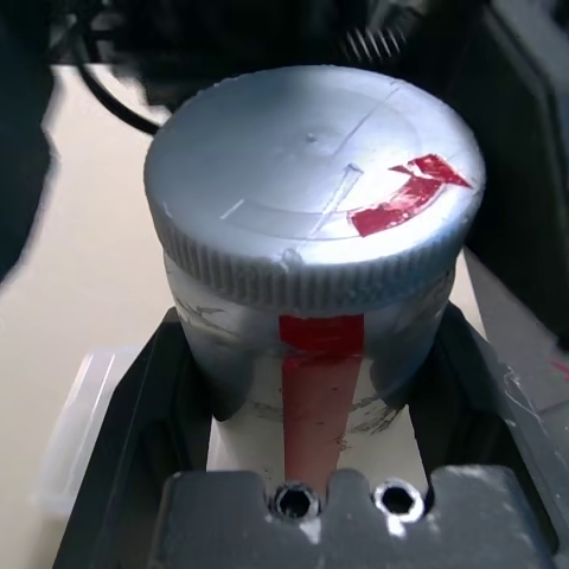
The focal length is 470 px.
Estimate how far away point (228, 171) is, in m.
0.079
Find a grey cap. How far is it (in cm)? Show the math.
Position in the image: (319, 189)
Edges: (146, 189), (481, 189)
Size in pixels = 481 - 146 = 335 px
Physical size ≈ 5.4 cm
Distance = focal length * physical size / size in pixels = 470 * 5.4 / 335 = 7.6 cm
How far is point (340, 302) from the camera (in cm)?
7.3
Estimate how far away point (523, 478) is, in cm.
7.8
